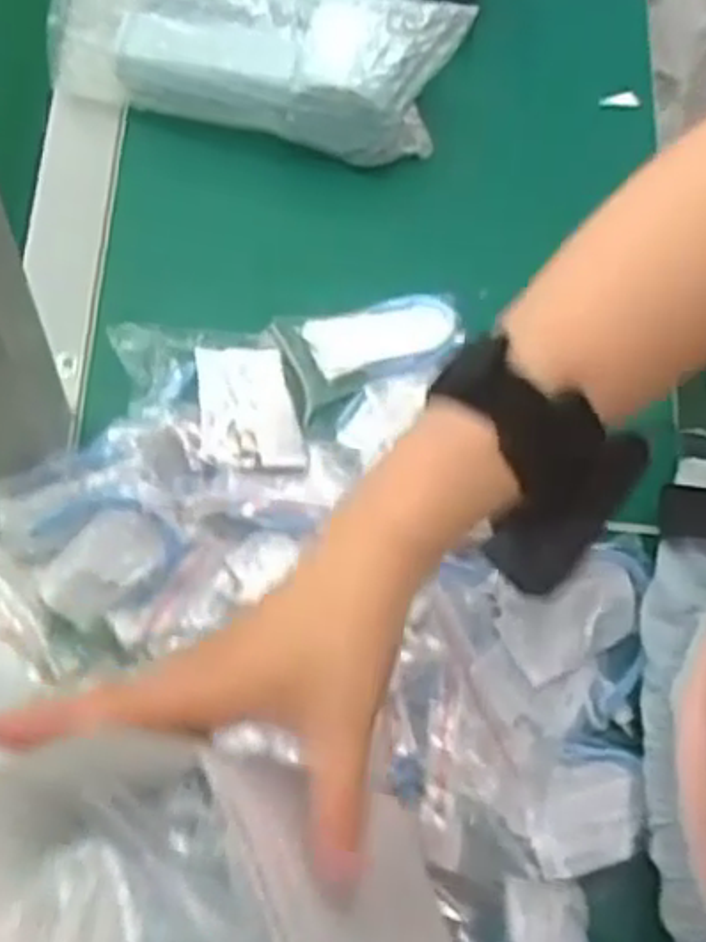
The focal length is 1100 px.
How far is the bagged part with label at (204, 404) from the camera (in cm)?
53.0
